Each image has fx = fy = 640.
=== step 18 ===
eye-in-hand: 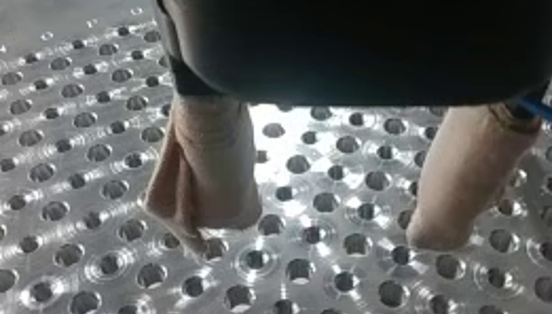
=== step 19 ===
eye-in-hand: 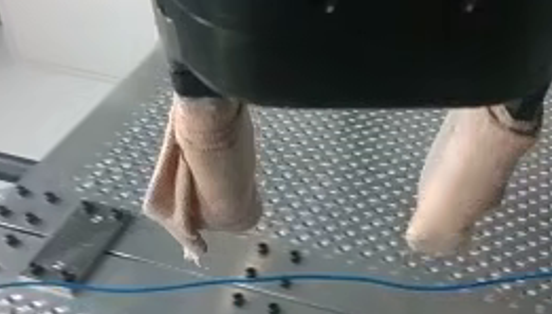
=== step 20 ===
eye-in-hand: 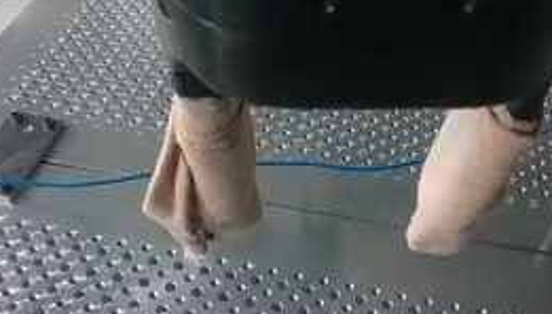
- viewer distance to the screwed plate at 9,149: 565 mm
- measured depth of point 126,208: 529 mm
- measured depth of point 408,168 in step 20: 578 mm
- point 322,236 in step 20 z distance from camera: 517 mm
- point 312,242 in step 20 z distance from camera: 511 mm
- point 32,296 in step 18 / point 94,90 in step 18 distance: 95 mm
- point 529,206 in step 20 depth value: 551 mm
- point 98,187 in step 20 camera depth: 544 mm
